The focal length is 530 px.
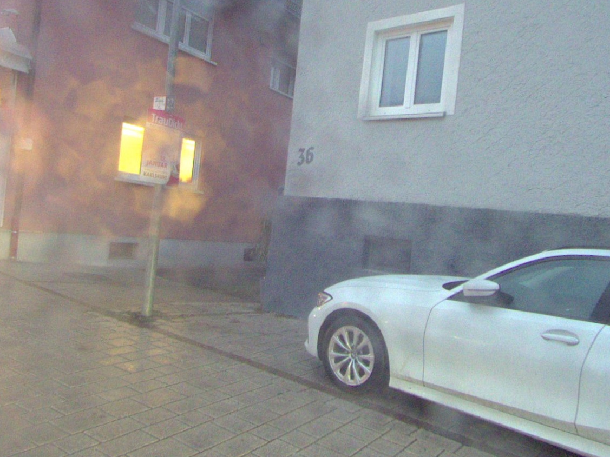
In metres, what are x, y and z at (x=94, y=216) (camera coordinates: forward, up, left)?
(11.16, 0.25, 4.37)

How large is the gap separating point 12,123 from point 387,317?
843 cm

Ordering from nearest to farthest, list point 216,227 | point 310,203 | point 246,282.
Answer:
1. point 310,203
2. point 246,282
3. point 216,227

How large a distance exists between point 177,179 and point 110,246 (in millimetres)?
5588

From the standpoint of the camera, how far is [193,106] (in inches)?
514

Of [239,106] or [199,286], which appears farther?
[239,106]

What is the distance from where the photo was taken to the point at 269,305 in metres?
7.95

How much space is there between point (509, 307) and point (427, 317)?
60 centimetres

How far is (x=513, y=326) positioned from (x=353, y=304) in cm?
130

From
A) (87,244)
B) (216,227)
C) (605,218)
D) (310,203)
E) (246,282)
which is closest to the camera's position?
(605,218)

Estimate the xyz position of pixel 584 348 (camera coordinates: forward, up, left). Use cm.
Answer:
(325, -70, -171)

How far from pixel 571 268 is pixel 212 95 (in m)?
11.4

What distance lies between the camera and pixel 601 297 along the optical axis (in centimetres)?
331

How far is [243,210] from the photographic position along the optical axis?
48.9 feet

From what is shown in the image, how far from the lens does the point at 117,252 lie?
11791 mm

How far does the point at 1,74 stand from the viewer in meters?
9.80

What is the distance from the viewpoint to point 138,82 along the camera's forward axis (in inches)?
461

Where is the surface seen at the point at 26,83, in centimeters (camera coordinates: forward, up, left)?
(976, 254, 507)

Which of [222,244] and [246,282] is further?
[222,244]

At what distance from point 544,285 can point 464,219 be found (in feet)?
8.30

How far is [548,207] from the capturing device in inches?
218

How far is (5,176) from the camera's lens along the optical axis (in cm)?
963

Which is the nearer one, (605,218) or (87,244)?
(605,218)
